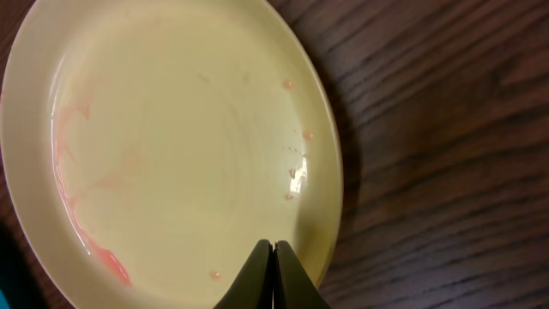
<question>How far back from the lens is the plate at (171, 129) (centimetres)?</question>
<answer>13.4 cm</answer>
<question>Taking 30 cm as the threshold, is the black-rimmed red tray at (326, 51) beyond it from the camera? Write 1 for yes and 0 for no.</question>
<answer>No black-rimmed red tray visible</answer>
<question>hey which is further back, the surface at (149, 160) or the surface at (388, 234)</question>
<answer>The surface at (149, 160)</answer>
